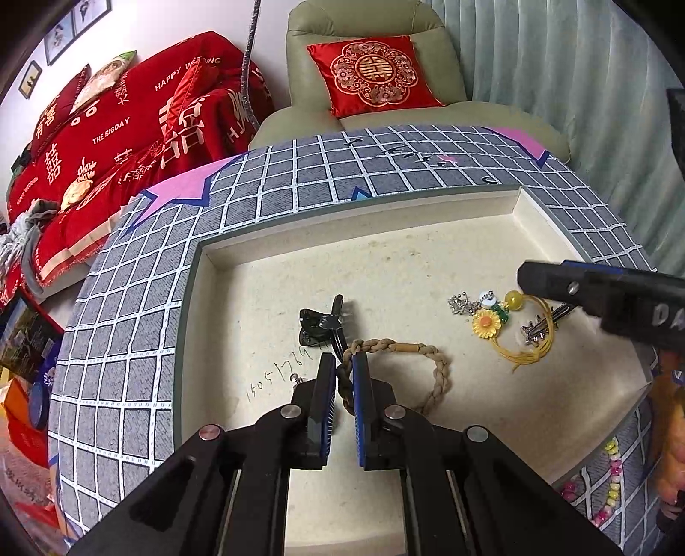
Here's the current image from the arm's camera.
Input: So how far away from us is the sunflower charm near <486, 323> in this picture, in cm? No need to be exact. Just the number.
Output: 15
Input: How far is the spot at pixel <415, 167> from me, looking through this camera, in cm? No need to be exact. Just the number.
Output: 28
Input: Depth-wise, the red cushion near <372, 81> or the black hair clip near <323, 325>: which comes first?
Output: black hair clip
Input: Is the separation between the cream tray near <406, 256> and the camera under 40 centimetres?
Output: yes
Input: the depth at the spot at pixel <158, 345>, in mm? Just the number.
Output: 168
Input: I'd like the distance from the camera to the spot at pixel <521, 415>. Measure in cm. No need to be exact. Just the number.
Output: 12
